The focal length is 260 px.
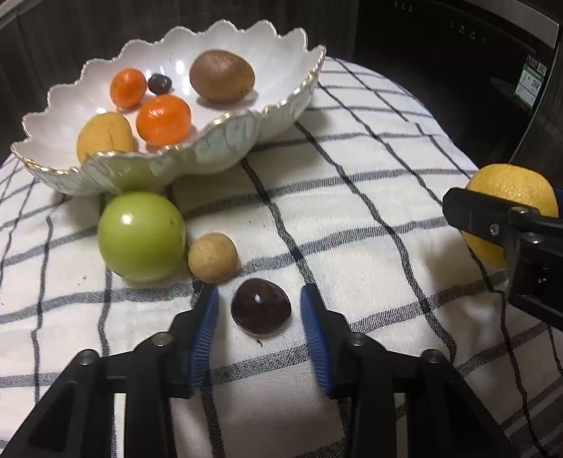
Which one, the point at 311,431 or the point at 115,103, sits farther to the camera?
the point at 115,103

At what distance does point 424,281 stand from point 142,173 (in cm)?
16.7

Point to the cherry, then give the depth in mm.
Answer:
(261, 313), 108 mm

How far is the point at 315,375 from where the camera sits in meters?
0.11

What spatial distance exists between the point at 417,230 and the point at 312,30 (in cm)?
77.4

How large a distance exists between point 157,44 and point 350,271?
350mm

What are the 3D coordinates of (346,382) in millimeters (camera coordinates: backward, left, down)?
(-67, -20, 46)

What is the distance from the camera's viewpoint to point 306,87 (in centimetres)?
13.7

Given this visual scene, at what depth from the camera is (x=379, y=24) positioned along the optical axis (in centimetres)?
52.2

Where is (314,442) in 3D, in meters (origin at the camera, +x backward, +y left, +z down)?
(-0.089, -0.017, 0.096)

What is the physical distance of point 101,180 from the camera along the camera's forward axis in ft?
0.37

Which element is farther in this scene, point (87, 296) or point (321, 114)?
point (321, 114)

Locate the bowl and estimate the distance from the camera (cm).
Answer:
(219, 139), 11.9 cm

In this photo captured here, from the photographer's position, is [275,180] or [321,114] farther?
[321,114]

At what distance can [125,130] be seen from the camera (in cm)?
17.2

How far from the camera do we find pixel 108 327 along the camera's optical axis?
0.12 metres

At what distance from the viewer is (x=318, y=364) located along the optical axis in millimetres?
85

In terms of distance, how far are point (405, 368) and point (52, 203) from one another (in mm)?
271

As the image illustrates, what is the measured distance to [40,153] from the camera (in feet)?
0.46
